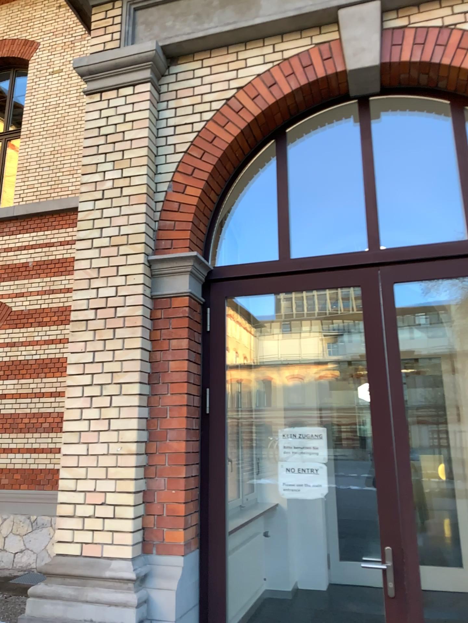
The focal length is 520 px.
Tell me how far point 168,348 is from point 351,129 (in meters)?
2.36

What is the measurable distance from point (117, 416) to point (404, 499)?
1.73m

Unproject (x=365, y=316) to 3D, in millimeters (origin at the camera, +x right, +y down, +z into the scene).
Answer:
(827, 72, 3213)

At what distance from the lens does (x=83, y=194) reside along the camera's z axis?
3.59 m

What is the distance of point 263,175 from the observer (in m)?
3.68

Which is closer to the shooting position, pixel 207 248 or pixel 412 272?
pixel 412 272

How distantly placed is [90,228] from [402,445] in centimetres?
241

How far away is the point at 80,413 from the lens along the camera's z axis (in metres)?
3.17

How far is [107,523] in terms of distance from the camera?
9.68 feet

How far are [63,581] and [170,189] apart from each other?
2.48 m

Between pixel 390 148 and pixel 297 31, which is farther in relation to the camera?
pixel 390 148

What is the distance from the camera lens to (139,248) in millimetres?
3332

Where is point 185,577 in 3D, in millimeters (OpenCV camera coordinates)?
(-275, 1565, 2961)

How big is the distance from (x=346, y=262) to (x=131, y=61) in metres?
2.11

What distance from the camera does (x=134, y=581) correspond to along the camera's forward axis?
2.79 meters

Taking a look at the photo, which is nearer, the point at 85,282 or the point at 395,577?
the point at 395,577

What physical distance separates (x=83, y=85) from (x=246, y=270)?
6.10 ft

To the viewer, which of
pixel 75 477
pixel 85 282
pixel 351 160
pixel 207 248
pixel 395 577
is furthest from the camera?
pixel 351 160

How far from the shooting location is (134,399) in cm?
309

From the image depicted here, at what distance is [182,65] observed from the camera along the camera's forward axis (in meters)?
3.75

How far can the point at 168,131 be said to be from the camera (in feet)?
12.0

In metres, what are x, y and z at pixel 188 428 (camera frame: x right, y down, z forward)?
(-0.28, 0.77, 3.19)

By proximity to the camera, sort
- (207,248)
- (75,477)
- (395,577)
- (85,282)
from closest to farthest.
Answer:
(395,577) < (75,477) < (85,282) < (207,248)
